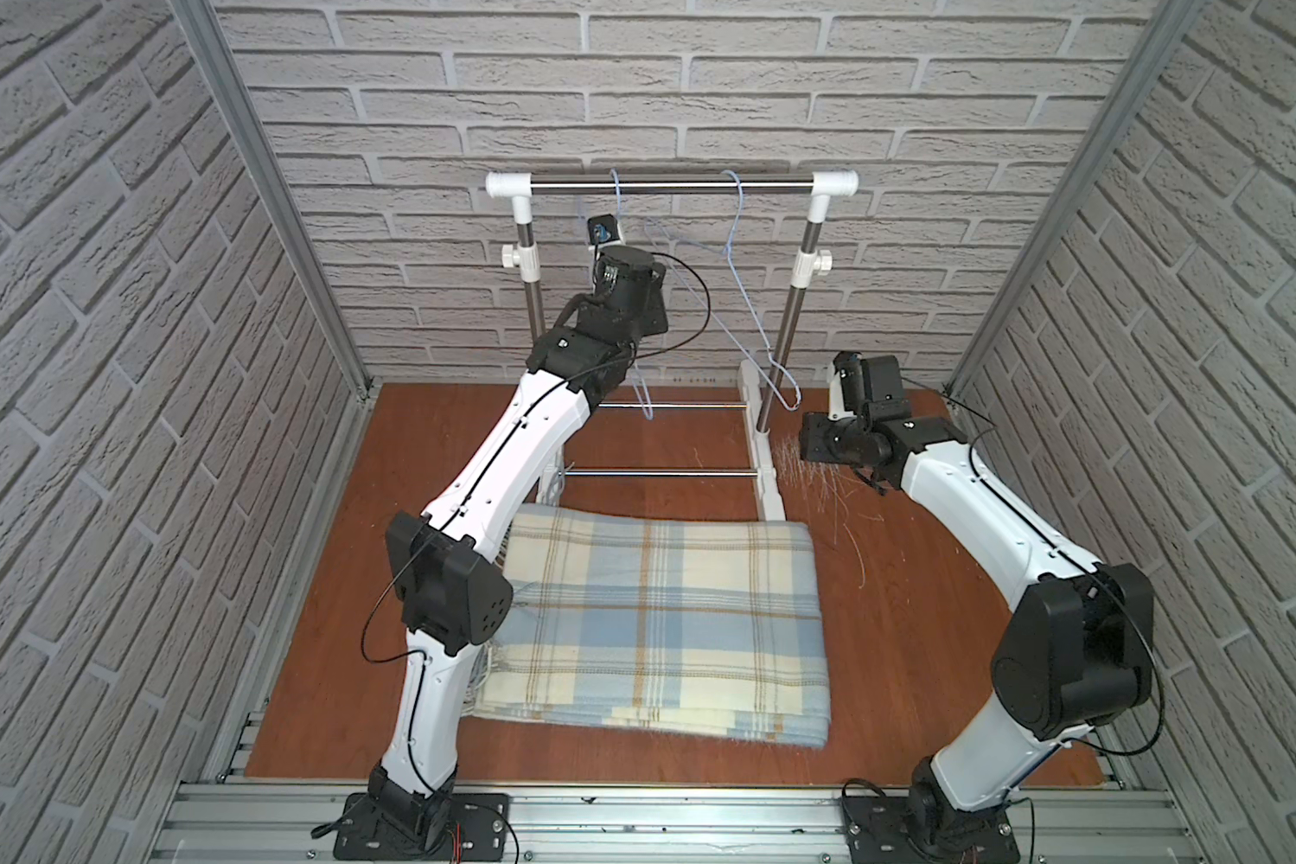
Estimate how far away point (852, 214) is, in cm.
99.5
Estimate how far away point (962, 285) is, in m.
1.094
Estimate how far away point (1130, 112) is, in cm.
83.8
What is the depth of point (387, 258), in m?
1.052
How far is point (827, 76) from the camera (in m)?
0.836
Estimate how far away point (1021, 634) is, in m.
0.482
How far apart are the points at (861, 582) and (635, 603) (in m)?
0.361
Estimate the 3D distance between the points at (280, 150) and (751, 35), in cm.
68.3
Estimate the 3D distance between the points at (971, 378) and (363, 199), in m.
1.137
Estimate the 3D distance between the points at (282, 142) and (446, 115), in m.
0.248
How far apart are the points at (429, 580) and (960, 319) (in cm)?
103.8
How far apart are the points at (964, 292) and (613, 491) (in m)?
0.709
